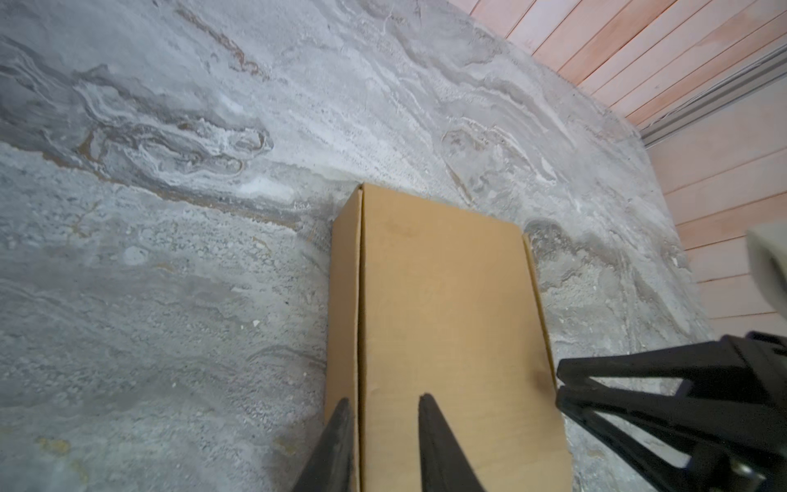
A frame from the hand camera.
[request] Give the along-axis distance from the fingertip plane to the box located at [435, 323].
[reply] 2.4 inches
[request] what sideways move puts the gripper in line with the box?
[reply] right: 1.1 inches
